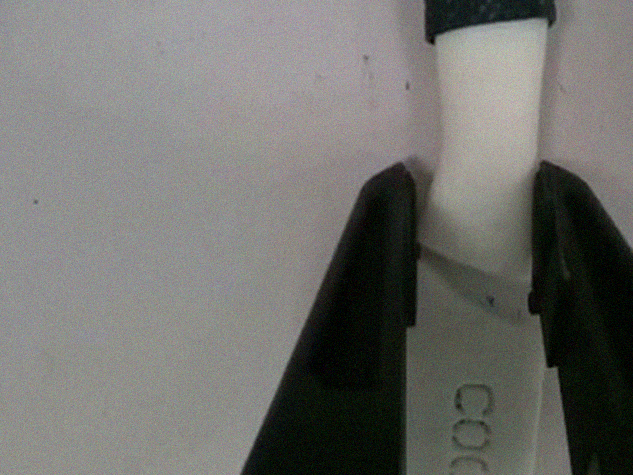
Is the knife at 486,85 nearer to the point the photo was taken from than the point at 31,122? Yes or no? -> Yes
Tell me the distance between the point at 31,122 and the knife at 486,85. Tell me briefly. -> Around 3.5 inches.
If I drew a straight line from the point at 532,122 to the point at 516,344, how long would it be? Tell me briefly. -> Around 1.7 inches.
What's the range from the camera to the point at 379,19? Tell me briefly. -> 4.7 inches, roughly.
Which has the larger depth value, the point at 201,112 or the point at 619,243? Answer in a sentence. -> The point at 201,112 is the more distant one.
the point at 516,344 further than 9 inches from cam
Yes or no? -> No
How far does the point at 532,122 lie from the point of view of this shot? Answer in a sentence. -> Its depth is about 4.4 inches.
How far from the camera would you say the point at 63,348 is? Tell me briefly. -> 5.9 inches or so.
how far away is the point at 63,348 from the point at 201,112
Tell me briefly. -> Roughly 2.3 inches in a straight line.
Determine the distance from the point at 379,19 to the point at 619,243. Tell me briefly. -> About 2.4 inches apart.
